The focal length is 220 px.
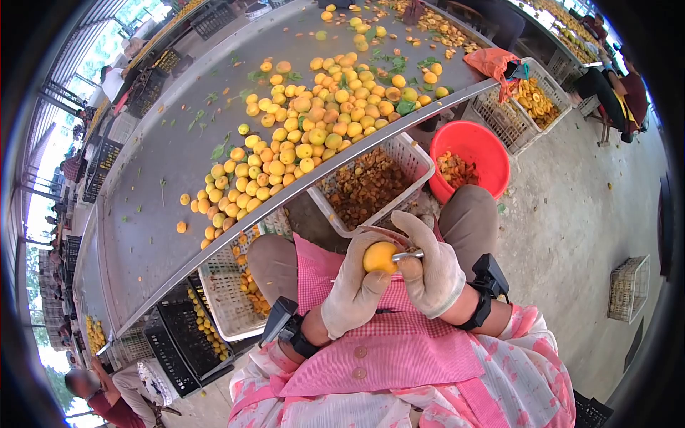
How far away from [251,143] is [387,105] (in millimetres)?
374

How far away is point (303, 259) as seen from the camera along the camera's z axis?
52.5cm

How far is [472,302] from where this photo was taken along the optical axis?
234mm

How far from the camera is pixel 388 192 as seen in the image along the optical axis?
2.734ft

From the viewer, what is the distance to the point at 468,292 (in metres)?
0.241

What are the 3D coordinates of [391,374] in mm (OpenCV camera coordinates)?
(56, 164, 200)

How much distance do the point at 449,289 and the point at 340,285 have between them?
0.122 m

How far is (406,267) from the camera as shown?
0.207 metres

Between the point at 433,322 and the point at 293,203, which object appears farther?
the point at 293,203

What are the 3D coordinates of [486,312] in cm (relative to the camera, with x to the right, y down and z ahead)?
(19.0, 11.2, 22.5)

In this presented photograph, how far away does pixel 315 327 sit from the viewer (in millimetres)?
262

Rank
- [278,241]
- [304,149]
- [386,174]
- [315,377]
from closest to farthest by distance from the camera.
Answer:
[315,377] → [304,149] → [278,241] → [386,174]

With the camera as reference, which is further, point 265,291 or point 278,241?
point 278,241

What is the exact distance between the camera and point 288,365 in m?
0.268

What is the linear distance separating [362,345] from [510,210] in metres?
0.960

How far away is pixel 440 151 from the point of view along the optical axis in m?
0.797

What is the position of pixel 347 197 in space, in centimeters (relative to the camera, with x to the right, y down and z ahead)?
(2.4, -11.7, 86.7)

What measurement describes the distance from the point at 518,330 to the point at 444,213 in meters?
0.332

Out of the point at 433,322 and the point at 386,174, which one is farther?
the point at 386,174

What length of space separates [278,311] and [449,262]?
0.220 metres

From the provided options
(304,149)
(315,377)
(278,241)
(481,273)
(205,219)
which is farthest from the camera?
(205,219)

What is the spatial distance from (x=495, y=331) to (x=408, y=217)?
0.217 meters

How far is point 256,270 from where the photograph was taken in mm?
479
